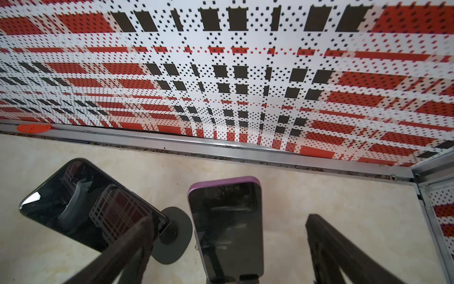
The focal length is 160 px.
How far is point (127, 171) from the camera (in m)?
0.362
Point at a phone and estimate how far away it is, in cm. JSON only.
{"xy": [224, 201], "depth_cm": 15.3}
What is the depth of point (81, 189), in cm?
18.7
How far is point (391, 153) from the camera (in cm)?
30.2
